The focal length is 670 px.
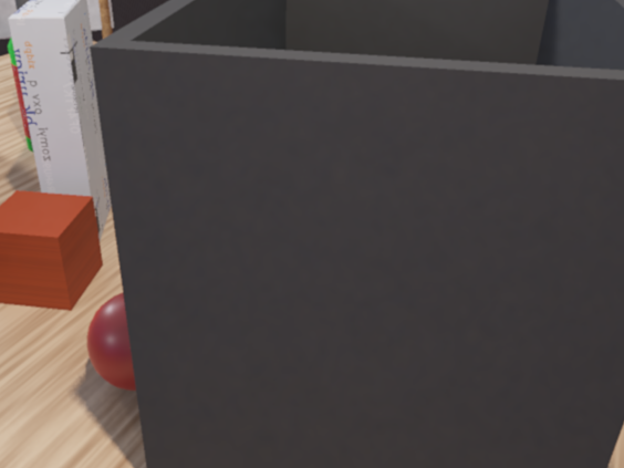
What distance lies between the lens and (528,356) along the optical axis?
25.5 centimetres

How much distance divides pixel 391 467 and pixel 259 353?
7.9 cm

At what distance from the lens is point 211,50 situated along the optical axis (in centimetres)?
22.1

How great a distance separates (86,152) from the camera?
0.494m

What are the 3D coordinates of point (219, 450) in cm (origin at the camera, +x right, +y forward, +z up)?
(-4.3, 31.0, -10.1)

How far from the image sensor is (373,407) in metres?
0.281

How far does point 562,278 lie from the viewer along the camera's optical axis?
23.6cm

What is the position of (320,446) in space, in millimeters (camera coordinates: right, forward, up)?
(4, 297, -94)

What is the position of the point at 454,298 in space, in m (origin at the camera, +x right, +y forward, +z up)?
(0.051, 0.248, -0.023)

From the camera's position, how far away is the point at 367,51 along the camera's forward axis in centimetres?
49.8

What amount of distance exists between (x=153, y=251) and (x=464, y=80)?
132 mm

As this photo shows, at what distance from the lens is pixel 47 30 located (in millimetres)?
440

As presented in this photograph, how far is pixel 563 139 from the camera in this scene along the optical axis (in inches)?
8.37

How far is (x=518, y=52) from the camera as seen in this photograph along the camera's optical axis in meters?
0.482
